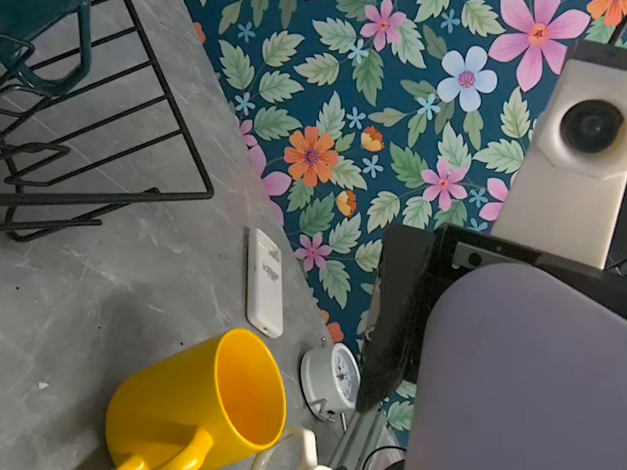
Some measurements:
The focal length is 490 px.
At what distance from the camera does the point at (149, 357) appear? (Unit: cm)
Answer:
43.3 centimeters
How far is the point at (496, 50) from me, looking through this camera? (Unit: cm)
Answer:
69.8 centimeters
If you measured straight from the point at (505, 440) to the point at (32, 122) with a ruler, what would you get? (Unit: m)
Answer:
0.445 meters
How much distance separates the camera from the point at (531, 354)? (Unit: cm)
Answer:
9.3 centimeters
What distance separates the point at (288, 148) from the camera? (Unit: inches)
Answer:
32.4 inches
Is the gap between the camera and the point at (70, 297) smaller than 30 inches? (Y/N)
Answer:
Y
